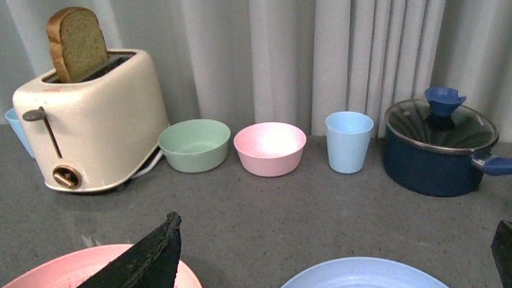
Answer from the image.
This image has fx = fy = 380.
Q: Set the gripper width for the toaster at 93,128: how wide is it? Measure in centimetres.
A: Roughly 20.9 cm.
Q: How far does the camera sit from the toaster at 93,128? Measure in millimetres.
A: Close to 494 mm.
